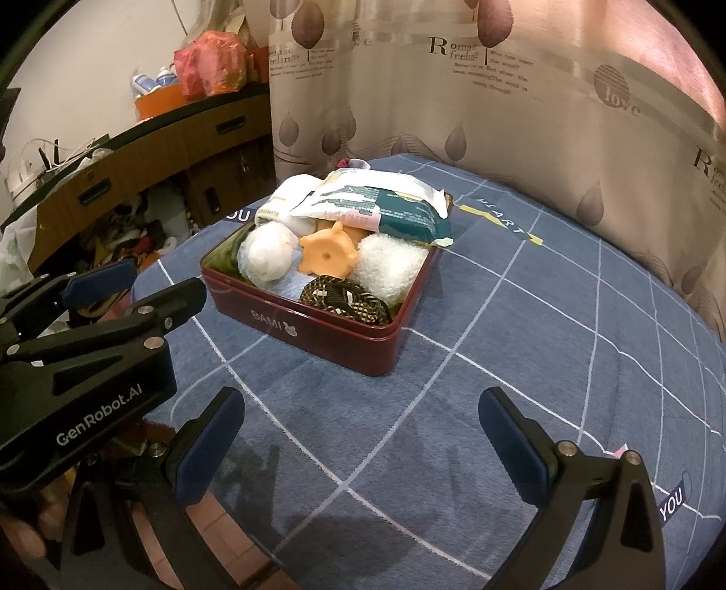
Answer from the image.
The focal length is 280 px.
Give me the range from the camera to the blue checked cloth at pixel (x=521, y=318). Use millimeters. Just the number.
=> 231
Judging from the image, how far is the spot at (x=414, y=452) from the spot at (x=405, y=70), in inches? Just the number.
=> 25.3
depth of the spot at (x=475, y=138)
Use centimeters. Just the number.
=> 42.7
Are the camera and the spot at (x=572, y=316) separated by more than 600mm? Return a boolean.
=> false
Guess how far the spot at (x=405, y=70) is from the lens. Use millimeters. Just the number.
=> 417
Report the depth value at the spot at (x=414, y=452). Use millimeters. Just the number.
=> 153
